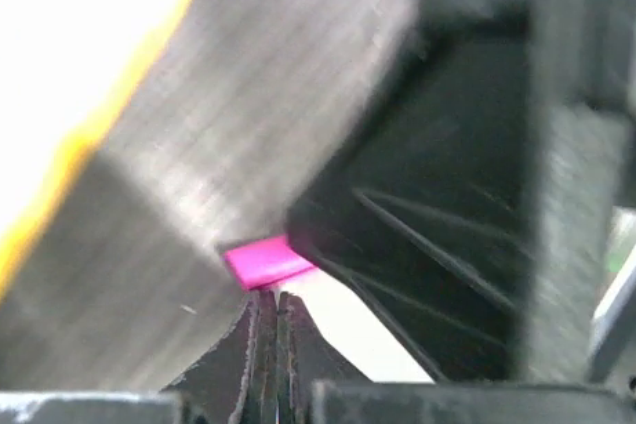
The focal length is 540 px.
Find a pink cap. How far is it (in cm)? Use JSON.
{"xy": [265, 261], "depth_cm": 14.7}
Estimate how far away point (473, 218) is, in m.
0.094
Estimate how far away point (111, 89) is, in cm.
13.3
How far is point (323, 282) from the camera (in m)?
0.161
